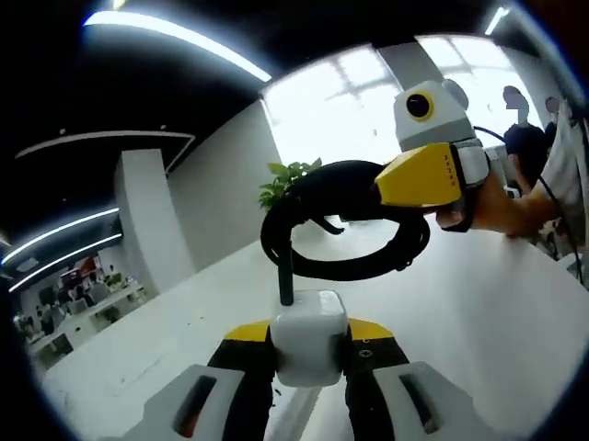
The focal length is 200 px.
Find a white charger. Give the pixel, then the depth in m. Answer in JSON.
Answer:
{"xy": [310, 335], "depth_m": 0.080}

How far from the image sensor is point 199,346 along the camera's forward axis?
0.230 m

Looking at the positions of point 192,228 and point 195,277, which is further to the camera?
point 192,228

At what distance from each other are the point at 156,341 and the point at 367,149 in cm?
231.3

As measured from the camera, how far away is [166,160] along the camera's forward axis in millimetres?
2724

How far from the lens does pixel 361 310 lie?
0.215m

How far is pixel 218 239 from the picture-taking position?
2.909 meters

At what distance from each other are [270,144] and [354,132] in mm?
1056

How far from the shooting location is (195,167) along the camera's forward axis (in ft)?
9.010

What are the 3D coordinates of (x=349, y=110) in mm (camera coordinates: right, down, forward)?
(532, -1423, 1919)

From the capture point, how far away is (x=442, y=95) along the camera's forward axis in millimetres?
101

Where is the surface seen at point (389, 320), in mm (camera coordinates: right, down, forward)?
(91, 94, 178)

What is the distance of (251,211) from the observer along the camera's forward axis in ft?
8.462

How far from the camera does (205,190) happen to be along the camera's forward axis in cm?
277.4

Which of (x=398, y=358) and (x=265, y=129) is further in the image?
(x=265, y=129)

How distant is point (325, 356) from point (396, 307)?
0.149 metres

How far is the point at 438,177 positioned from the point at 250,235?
273.9cm

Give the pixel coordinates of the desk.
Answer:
(479,322)

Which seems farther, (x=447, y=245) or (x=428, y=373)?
(x=447, y=245)
